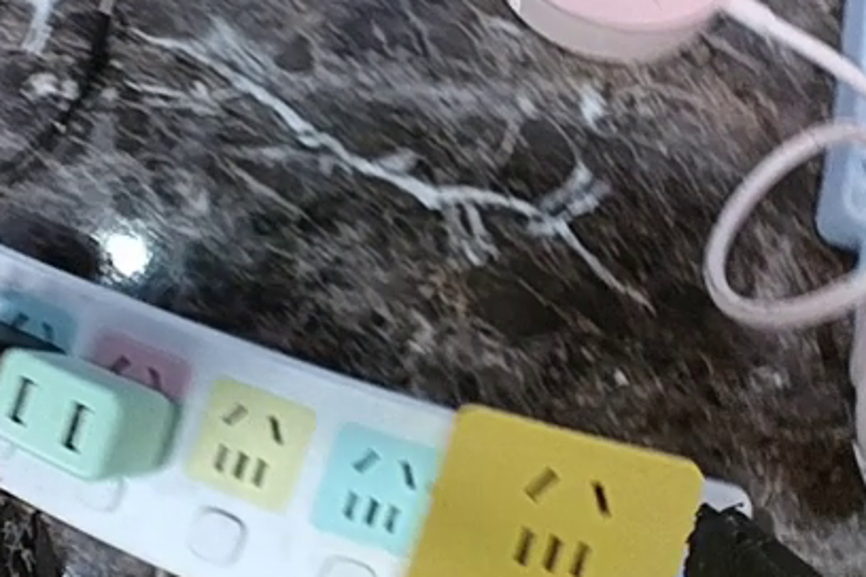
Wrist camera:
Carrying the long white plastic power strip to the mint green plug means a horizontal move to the left in the frame.
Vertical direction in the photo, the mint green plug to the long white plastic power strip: down.
